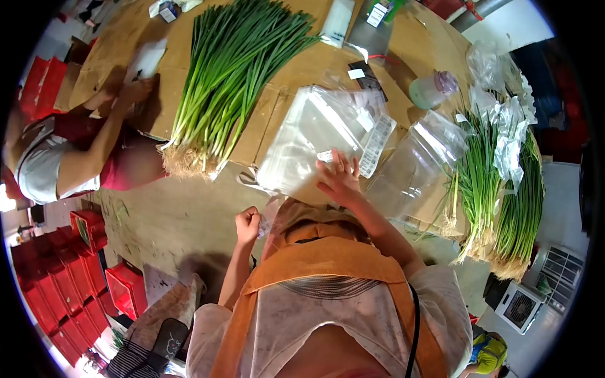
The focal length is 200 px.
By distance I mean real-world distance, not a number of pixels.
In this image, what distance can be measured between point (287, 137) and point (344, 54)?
1.128 feet

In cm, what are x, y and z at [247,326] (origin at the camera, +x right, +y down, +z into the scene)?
(-6.2, 17.2, 19.0)

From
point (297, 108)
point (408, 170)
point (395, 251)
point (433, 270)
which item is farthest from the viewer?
point (408, 170)

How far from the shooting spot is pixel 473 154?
545mm

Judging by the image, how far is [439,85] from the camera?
387mm

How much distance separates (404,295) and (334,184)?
1.136ft

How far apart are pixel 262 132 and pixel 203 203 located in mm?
1111

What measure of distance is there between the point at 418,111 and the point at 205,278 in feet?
6.20

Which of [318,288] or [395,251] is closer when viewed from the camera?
[318,288]

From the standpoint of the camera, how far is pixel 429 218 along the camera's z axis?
0.60 meters

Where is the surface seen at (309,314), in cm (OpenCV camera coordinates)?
(1.4, 15.9, 20.5)

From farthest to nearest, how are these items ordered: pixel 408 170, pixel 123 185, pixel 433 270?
pixel 123 185
pixel 408 170
pixel 433 270

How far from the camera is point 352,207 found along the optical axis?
479 mm

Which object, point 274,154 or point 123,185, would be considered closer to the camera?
point 274,154

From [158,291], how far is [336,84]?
8.206 feet

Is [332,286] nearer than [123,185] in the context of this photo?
Yes

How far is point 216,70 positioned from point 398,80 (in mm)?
567

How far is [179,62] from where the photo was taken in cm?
47.6

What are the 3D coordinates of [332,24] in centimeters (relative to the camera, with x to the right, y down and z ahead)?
(11.8, -55.4, 47.9)

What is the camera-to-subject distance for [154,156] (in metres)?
0.56

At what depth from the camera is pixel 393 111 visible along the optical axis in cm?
54.4

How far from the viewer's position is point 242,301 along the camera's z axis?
22.7 centimetres

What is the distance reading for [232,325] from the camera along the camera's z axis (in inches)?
7.56
